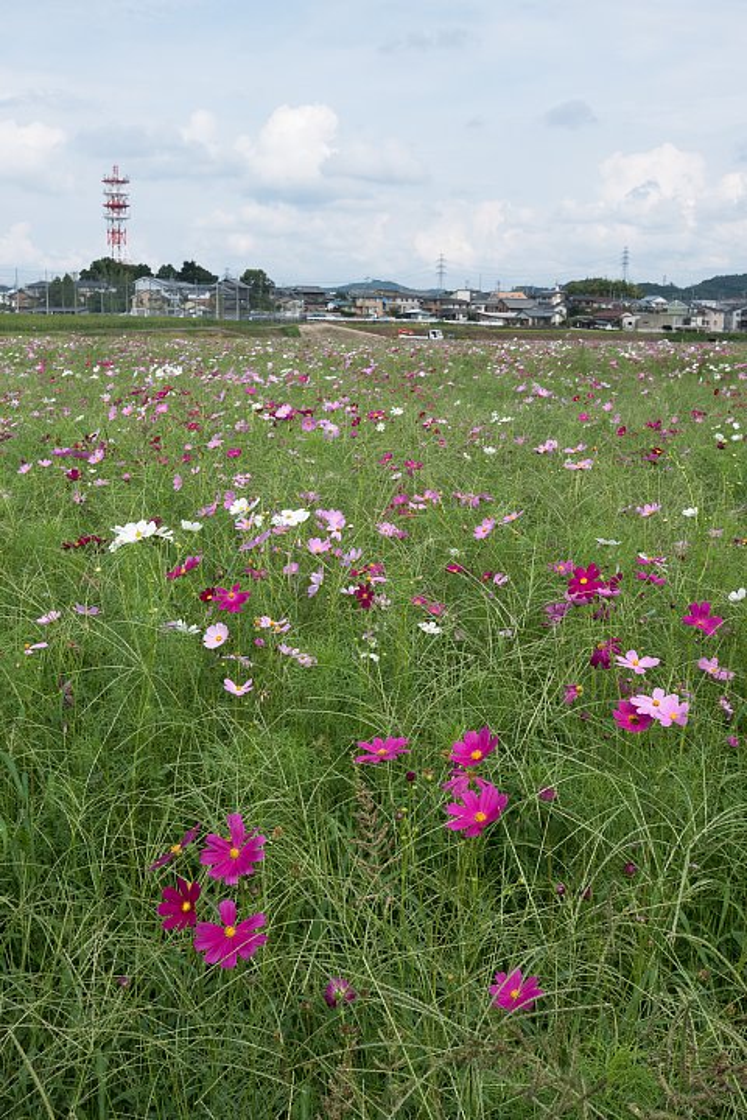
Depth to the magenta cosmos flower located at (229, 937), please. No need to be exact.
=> The magenta cosmos flower located at (229, 937) sits about 117 cm away.
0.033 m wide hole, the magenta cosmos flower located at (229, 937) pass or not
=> No
